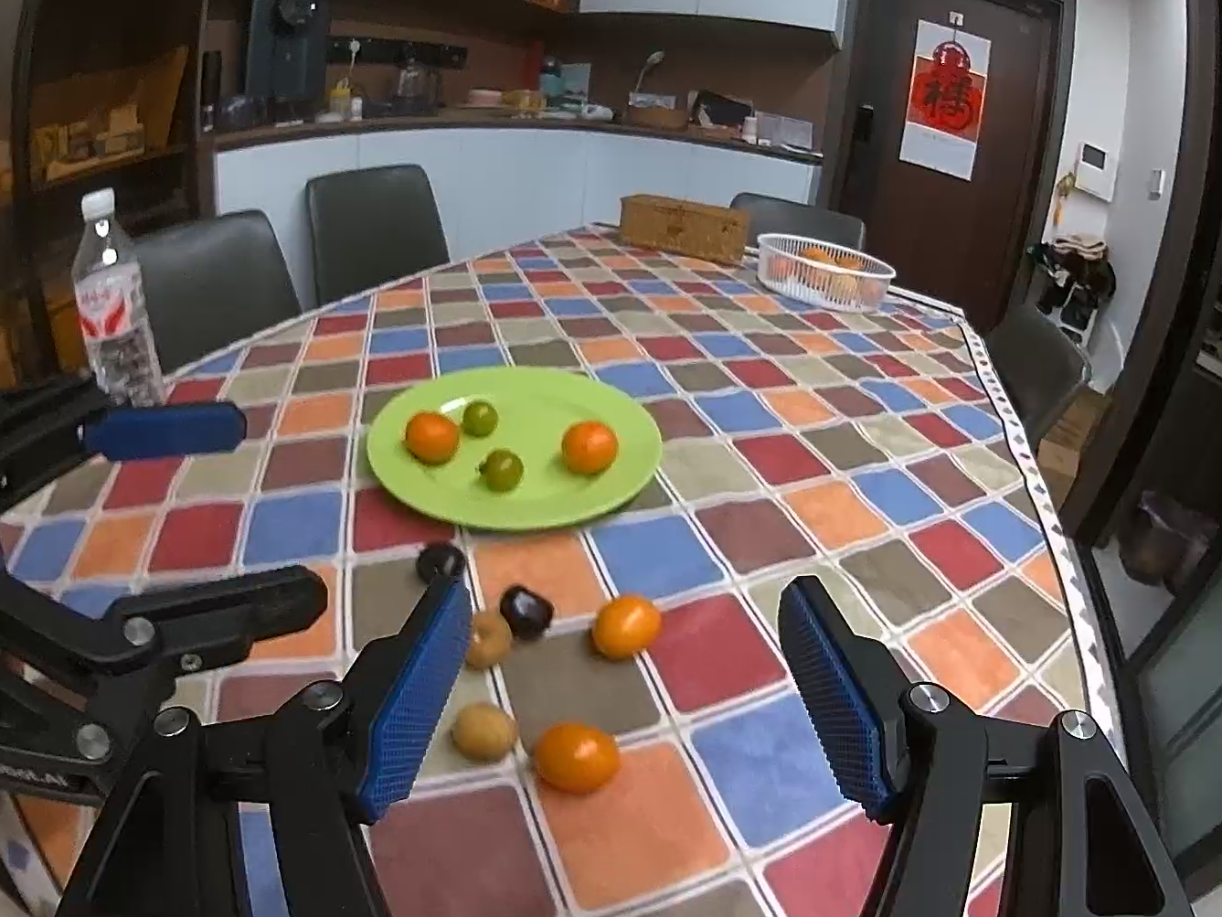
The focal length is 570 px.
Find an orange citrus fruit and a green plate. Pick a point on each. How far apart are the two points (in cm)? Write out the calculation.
Orange citrus fruit: pixel (589, 446), depth ≈ 38.5 cm
Green plate: pixel (537, 405), depth ≈ 47.6 cm
Offset in the image plane ≈ 5.9 cm
Depth offset = 47.6 - 38.5 = 9.1 cm
Straight-line distance = sqrt(offset in the image plane^2 + depth offset^2) = sqrt(5.9^2 + 9.1^2) = 10.8 cm
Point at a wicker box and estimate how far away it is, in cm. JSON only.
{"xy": [660, 223], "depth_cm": 106.5}
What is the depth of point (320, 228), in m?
1.028
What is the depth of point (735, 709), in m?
0.251
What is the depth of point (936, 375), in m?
0.685
